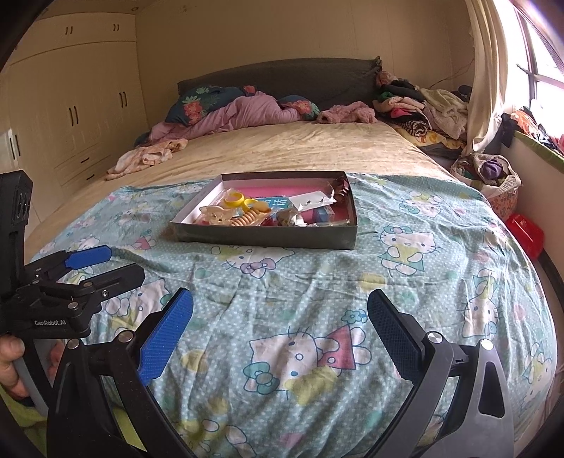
Given 10 centimetres, is the point at column 224, row 300 nearer the camera than that?
=> no
What's the range from the camera to the point at column 421, row 290 (cm)?
=> 21.6 centimetres
What's the z-distance of the point at column 275, row 295 from the camera (cm)?
=> 25.3 centimetres
Is the point at column 306, row 342 more distant from the camera than 30 centimetres?
=> no
